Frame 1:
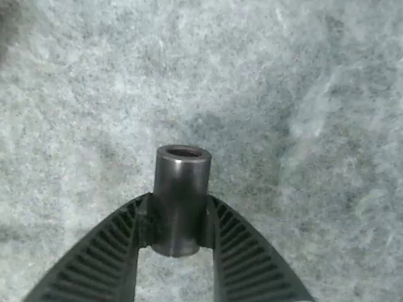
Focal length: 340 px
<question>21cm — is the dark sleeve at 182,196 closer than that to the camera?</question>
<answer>yes</answer>
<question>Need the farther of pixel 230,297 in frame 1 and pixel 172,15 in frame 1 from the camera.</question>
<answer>pixel 172,15 in frame 1</answer>
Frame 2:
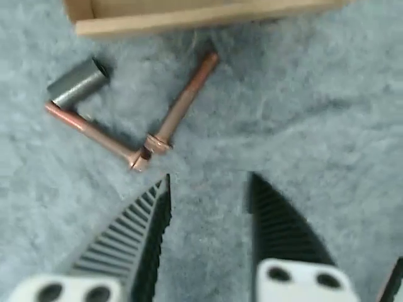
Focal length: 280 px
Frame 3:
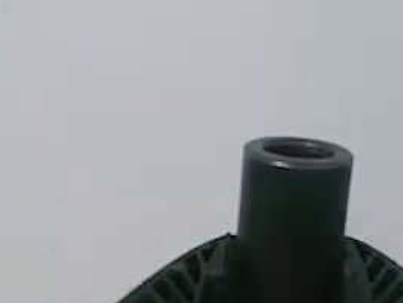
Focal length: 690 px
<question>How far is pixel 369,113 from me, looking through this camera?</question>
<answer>40.4cm</answer>
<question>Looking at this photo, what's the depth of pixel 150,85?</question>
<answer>42.1cm</answer>
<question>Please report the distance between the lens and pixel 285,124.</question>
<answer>41.5cm</answer>
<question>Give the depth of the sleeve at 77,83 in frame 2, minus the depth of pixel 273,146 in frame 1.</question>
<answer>4.0cm</answer>
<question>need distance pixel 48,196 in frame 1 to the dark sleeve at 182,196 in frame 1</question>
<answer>6.5cm</answer>
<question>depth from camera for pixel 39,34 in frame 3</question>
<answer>42.1cm</answer>
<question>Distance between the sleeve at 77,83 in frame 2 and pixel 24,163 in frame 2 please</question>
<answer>7.2cm</answer>
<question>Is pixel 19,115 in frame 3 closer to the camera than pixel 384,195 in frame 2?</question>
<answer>no</answer>
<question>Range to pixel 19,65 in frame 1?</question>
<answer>14.1cm</answer>
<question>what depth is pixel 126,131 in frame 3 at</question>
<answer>43.3cm</answer>
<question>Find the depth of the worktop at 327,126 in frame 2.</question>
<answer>18.6cm</answer>
